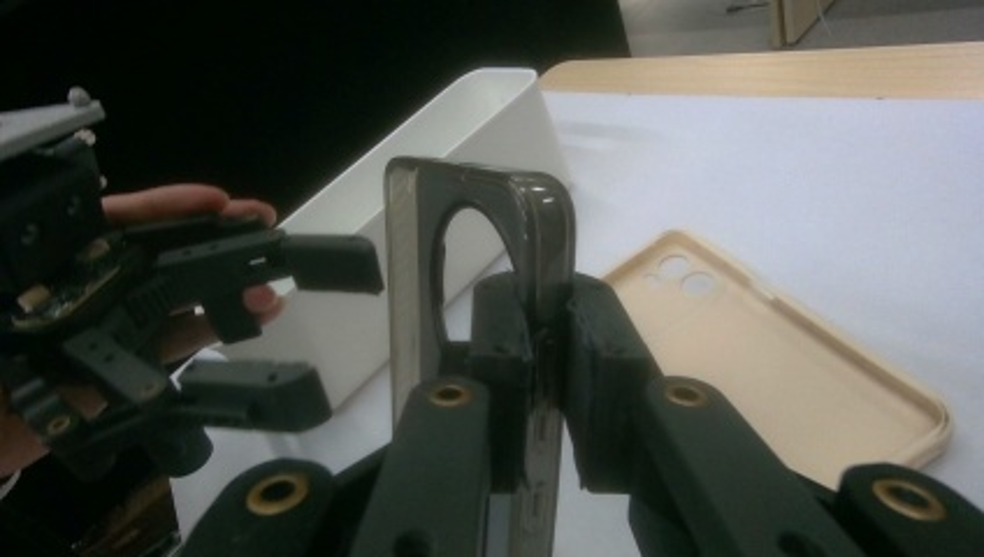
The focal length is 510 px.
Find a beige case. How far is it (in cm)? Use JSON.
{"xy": [838, 411], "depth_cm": 20.4}
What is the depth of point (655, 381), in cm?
7.4
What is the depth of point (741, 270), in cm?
26.6
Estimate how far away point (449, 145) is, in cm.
41.5
